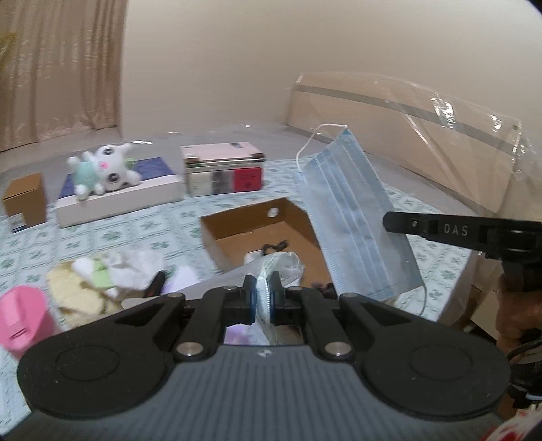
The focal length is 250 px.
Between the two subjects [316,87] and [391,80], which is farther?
[316,87]

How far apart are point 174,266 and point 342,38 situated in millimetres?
1706

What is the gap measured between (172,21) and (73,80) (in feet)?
3.40

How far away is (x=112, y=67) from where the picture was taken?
4.751 feet

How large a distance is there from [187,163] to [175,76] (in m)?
0.94

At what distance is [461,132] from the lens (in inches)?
35.51

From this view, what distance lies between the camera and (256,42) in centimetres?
141.6

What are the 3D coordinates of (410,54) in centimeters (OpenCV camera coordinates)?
(81.6, -89.2, 102.1)

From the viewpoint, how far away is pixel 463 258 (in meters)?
0.54

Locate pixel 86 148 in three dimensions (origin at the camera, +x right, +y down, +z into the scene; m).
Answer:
(-1.007, -0.376, 1.141)

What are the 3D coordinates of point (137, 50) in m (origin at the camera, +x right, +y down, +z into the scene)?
(-0.698, -0.907, 1.050)

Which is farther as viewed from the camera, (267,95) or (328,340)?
(267,95)

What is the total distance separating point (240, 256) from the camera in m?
0.48

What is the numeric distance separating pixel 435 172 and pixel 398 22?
0.92 meters

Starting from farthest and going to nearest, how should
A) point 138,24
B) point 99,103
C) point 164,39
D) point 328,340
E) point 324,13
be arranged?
point 99,103, point 324,13, point 164,39, point 138,24, point 328,340

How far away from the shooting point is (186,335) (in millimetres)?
65

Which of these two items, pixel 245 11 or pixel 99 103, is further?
pixel 99 103

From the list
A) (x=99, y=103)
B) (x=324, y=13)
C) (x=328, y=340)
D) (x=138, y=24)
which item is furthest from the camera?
(x=99, y=103)

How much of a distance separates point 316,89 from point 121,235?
5.249ft

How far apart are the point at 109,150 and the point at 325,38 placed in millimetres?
1637

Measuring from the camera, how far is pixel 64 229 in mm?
487

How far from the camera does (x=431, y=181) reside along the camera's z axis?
107.3 centimetres

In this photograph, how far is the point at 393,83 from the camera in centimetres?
115.1
